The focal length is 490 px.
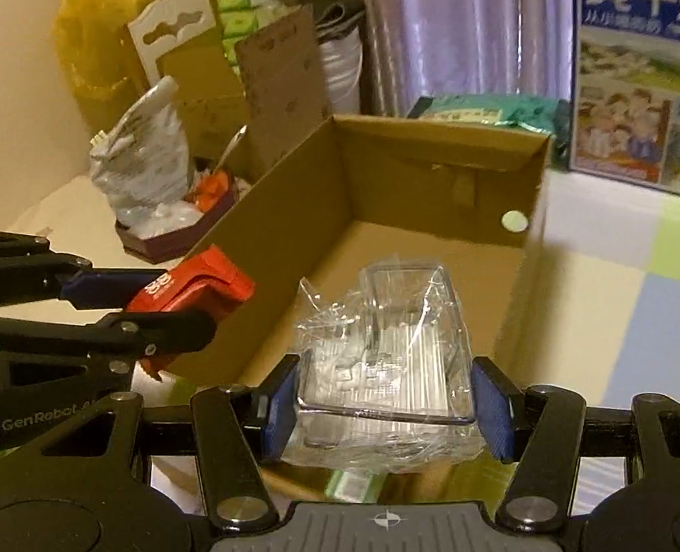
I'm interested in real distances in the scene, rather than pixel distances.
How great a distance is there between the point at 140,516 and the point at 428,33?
165.5cm

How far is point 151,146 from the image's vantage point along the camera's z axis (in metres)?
1.05

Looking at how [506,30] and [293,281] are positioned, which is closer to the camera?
[293,281]

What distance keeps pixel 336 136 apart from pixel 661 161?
0.36m

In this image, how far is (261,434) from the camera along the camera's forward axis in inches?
3.92

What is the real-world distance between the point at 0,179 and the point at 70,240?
1.306 ft

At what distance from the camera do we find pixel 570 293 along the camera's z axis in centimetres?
40.5

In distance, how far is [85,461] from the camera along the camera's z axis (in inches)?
2.58

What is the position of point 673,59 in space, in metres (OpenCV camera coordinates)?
(0.331, -0.215, 0.375)

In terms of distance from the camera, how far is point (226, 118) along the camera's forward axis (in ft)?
3.66

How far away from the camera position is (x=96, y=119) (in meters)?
1.39

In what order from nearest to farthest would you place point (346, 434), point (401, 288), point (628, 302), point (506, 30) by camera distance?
point (346, 434) → point (401, 288) → point (628, 302) → point (506, 30)

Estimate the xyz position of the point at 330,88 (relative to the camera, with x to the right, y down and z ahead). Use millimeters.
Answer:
(-36, -573, 1434)

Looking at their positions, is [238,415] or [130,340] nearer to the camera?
[238,415]

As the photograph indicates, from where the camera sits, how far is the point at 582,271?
0.42 metres

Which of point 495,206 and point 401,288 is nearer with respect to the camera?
point 401,288

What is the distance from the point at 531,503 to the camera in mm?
58

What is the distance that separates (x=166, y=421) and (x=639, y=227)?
0.50 metres

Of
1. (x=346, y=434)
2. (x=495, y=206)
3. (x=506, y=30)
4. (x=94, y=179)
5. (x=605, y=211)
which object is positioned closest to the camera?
(x=346, y=434)

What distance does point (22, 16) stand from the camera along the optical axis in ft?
3.58

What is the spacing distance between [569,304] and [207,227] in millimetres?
794

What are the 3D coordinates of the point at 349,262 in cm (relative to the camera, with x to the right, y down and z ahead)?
(0.9, -1.3, 48.4)

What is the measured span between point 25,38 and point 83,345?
1504 millimetres
